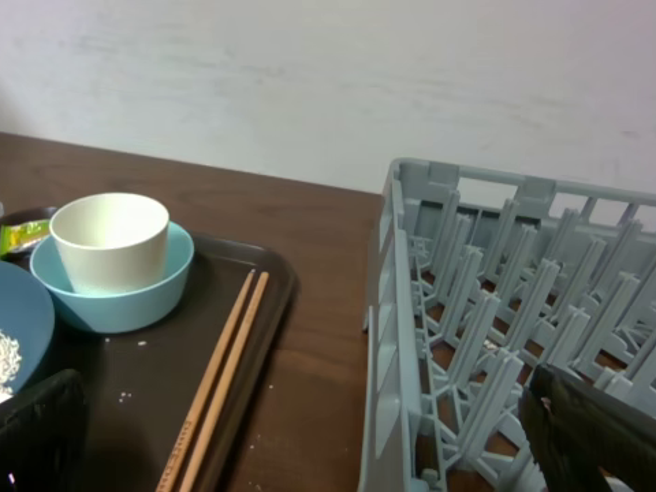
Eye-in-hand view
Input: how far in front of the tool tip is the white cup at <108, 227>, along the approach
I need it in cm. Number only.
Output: 23.2
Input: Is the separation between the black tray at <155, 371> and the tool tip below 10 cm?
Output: Nope
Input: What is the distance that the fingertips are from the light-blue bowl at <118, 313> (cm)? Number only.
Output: 24.3
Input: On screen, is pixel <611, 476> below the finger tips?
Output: Yep
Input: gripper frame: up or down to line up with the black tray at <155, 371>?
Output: down
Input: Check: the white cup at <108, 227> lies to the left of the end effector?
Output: Yep
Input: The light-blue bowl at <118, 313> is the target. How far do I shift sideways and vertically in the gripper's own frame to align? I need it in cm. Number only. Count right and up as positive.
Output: [-12.5, -9.8]
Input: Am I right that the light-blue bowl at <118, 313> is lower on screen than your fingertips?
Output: Nope
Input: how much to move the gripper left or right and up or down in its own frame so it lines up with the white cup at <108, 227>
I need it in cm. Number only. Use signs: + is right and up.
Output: [-14.2, -5.4]
